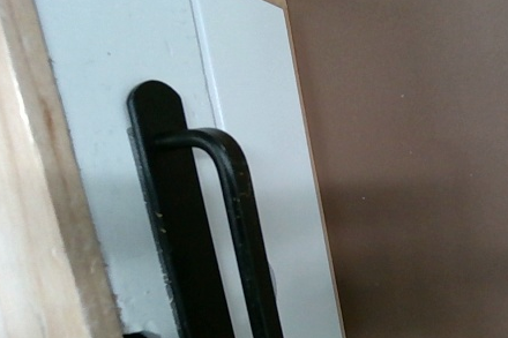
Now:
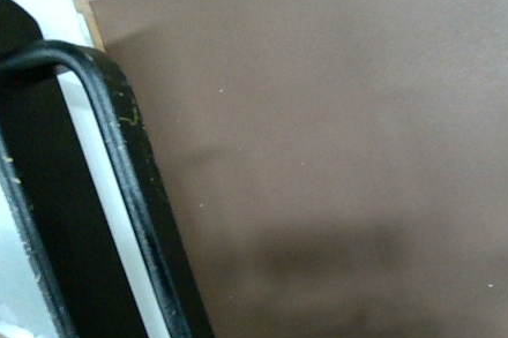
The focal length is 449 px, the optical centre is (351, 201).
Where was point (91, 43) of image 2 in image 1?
[286, 37]
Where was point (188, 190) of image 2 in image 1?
[353, 183]
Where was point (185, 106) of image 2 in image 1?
[364, 106]
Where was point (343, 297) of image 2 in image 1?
[486, 300]
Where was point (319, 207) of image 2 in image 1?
[479, 217]
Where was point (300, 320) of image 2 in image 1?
[440, 314]
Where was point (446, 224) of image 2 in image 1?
out of view
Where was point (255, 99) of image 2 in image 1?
[435, 109]
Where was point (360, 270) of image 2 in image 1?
out of view
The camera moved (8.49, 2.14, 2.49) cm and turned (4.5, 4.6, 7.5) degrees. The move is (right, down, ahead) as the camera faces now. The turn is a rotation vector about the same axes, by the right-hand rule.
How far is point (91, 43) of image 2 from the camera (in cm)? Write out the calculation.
Match in image 1: (286, 37)
Lens distortion: small
Corrected for the turn = (286, 37) rotated by (-4.5, -4.6, -7.5) degrees = (232, 86)
Parallax in x = 232 - 91 = 141 px
Pixels from centre = 232 - 351 = -119 px
Depth = (focal length × move right - pixels from centre × move ahead) / parallax = (449 × 8.49 - (-119) × 2.49) / 141 = (3812.01 - (-296.31)) / 141 = 4108.32 / 141 = 29.1 cm
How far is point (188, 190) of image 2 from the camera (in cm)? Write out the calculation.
Match in image 1: (353, 183)
Lens distortion: small
Corrected for the turn = (353, 183) rotated by (-4.5, -4.6, -7.5) degrees = (317, 220)
Parallax in x = 317 - 188 = 129 px
Pixels from centre = 317 - 351 = -34 px
Depth = (focal length × move right - pixels from centre × move ahead) / parallax = (449 × 8.49 - (-34) × 2.49) / 129 = (3812.01 - (-84.66)) / 129 = 3896.67 / 129 = 30.2 cm
